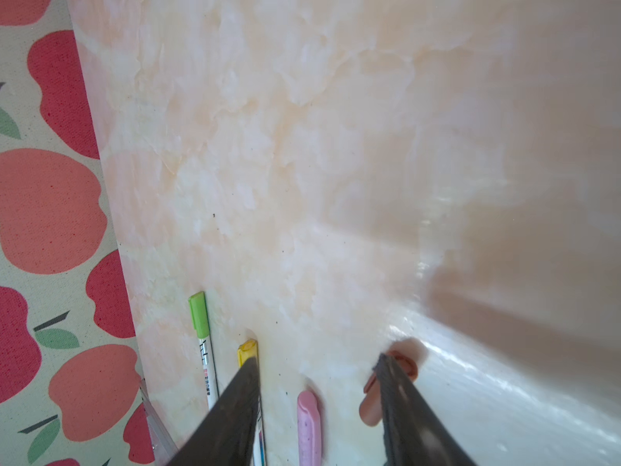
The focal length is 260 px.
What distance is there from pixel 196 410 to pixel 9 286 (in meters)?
0.347

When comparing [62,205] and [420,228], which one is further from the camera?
[62,205]

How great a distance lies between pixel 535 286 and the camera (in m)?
0.079

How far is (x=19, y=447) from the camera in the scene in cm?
46.6

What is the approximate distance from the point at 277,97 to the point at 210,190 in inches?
3.82

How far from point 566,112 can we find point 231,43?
0.159 metres

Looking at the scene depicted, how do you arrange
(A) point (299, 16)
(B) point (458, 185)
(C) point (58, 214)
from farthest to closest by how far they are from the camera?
(C) point (58, 214) > (A) point (299, 16) > (B) point (458, 185)

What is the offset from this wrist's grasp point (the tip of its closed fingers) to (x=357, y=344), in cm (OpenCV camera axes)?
(2.2, 0.7, 3.9)

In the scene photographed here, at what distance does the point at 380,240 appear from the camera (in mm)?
112

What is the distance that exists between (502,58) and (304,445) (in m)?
0.206

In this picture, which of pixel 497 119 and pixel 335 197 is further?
pixel 335 197

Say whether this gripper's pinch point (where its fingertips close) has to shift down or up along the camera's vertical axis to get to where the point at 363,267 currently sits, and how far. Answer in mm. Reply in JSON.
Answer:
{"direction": "up", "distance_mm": 32}

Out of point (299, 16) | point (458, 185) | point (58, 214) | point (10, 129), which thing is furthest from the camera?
point (58, 214)

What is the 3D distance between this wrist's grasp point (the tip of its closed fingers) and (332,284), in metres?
0.048

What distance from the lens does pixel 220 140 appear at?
0.178m

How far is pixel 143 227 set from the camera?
1.098ft

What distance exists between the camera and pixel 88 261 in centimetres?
47.8

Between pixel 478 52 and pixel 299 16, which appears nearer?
pixel 478 52

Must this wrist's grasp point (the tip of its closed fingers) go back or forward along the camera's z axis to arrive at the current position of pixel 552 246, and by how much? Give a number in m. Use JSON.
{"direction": "back", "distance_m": 0.022}

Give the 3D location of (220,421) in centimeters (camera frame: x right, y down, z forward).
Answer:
(-2.2, 4.3, 6.7)

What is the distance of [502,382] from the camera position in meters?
0.093

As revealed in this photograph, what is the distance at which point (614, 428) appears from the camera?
0.075m

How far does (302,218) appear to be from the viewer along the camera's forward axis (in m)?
0.142

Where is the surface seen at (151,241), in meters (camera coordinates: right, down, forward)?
(-0.195, 0.009, 0.326)

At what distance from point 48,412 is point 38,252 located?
0.273 meters

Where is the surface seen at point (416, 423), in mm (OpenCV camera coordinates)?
(26, 44, 65)
